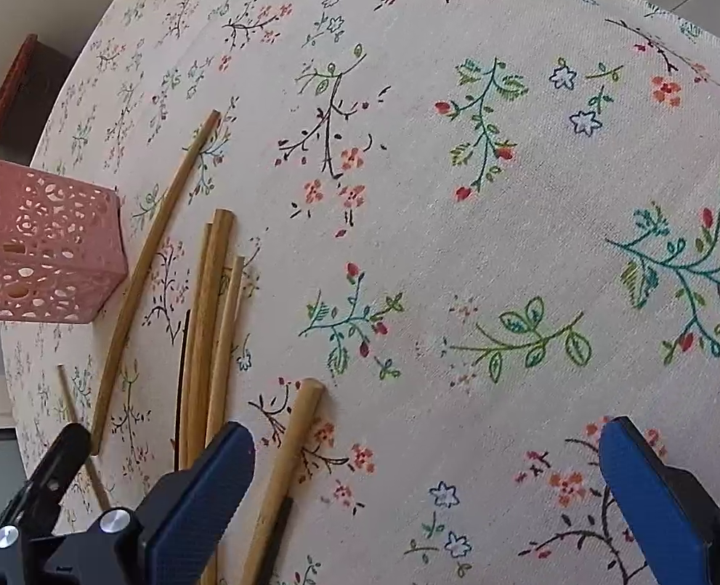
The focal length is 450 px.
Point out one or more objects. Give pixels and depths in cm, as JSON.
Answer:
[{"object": "loose chopsticks", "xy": [204, 333], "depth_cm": 19.1}, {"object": "round table", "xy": [581, 152], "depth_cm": 11.8}]

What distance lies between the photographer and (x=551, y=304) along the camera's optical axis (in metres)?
0.120

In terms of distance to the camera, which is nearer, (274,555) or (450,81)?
(450,81)

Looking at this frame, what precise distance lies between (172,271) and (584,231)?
19.2 cm

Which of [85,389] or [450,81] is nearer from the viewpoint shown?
[450,81]

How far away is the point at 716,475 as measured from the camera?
87mm

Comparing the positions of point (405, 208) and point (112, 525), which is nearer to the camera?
point (112, 525)

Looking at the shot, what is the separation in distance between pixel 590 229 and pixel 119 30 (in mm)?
429

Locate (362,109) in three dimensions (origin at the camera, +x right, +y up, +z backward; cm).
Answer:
(-0.1, 7.1, -16.4)

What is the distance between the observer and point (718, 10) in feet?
0.910

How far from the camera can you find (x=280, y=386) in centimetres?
17.1

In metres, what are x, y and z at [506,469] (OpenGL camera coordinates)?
(0.043, -0.053, -0.121)

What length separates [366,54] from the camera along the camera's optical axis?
0.167 metres

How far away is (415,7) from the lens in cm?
15.7

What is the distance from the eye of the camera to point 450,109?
5.66 inches

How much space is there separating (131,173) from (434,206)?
0.719 ft

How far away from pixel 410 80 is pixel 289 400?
129 millimetres

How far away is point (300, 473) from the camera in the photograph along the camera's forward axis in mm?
163
